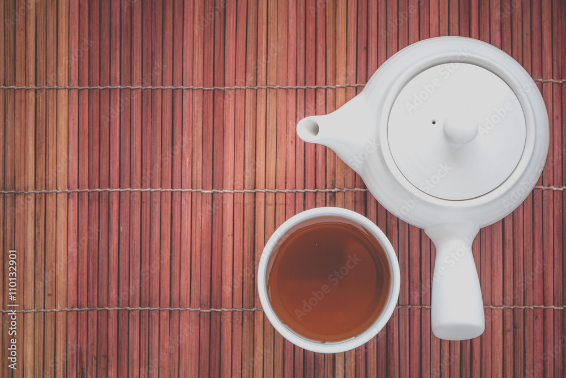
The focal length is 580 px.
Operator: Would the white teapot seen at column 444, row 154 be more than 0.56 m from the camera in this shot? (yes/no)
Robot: no
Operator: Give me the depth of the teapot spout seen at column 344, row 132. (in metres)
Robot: about 0.344 m
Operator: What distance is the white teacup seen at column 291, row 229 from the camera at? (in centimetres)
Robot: about 38.9 cm
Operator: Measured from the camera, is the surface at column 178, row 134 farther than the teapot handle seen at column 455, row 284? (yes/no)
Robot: yes
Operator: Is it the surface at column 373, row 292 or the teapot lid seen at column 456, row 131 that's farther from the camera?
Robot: the surface at column 373, row 292
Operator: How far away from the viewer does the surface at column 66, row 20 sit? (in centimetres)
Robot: about 43.4 cm
